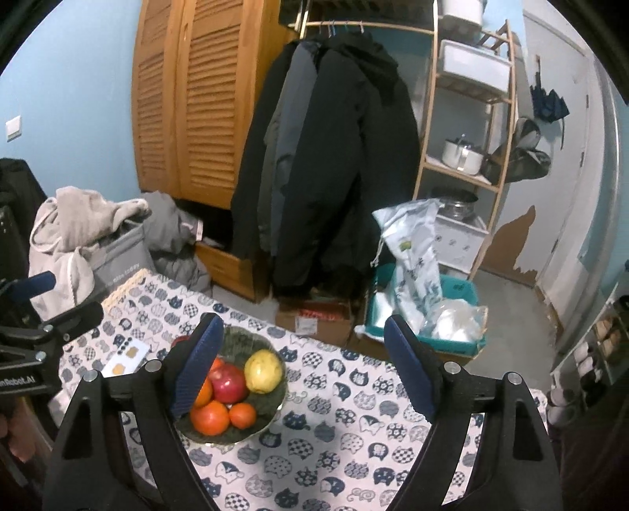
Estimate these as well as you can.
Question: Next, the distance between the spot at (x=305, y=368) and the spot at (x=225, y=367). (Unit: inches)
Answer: ~5.9 in

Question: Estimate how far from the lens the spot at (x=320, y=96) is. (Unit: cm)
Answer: The spot at (x=320, y=96) sits about 50.5 cm away.

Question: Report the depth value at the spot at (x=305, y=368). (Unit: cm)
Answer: It's about 42.6 cm away.

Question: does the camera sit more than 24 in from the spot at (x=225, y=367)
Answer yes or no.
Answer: no

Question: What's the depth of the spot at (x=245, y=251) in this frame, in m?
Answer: Around 0.767 m.

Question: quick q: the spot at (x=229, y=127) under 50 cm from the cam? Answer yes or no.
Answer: no

